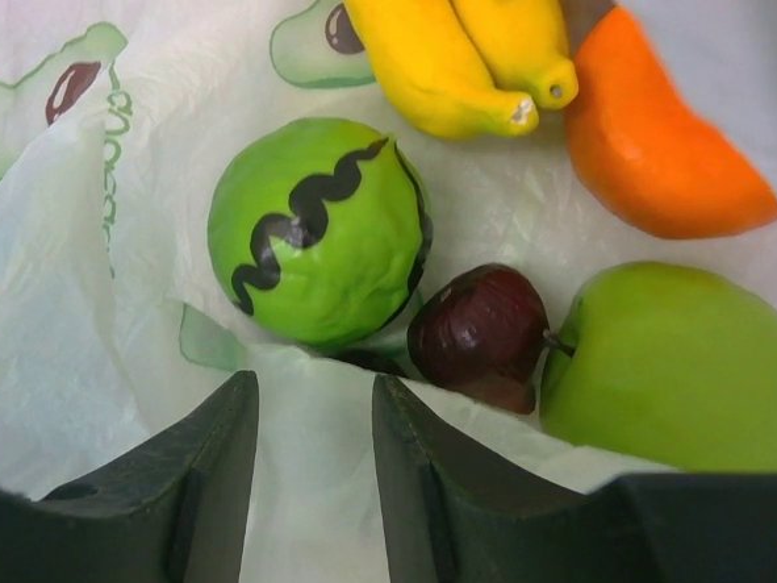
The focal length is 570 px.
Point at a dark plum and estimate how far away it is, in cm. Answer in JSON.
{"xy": [481, 329], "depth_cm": 19.6}
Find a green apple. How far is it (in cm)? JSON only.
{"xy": [677, 362], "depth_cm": 16.1}
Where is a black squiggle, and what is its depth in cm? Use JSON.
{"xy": [316, 230], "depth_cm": 17.1}
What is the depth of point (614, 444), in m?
0.17
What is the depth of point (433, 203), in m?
0.24
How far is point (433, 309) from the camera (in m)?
0.21
